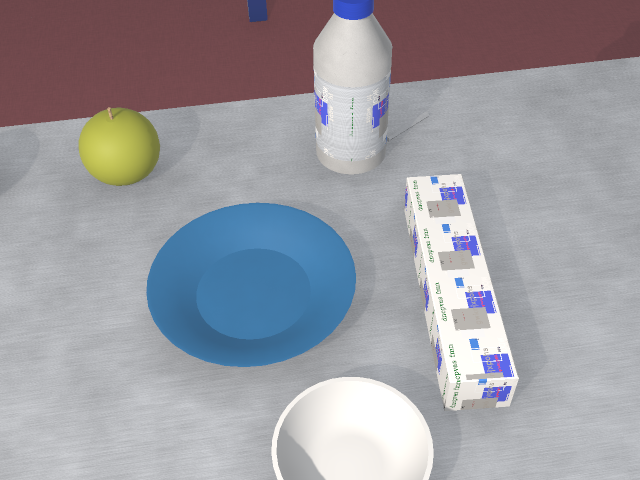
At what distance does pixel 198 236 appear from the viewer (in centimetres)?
58.1

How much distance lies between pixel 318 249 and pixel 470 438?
0.581 ft

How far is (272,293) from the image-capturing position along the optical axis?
0.558 m

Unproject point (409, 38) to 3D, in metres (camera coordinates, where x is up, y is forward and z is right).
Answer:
(0.585, 2.226, 0.260)

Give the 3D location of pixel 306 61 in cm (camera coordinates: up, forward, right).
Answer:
(50.3, 216.1, -3.8)

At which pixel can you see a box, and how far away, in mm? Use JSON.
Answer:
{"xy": [458, 296], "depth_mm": 513}

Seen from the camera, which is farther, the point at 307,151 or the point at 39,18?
the point at 39,18

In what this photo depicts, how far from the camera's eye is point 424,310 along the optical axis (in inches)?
21.58

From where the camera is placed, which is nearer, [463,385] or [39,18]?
[463,385]

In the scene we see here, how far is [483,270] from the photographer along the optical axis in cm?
52.8

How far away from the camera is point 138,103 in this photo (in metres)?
2.049

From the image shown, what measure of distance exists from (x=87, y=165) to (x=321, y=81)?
198 millimetres

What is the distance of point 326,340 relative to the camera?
0.535 m

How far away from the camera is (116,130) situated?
600 mm

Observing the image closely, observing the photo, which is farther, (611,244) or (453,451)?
(611,244)

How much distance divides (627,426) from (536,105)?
1.060 ft

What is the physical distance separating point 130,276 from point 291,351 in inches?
5.88

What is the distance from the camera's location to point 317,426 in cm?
48.2
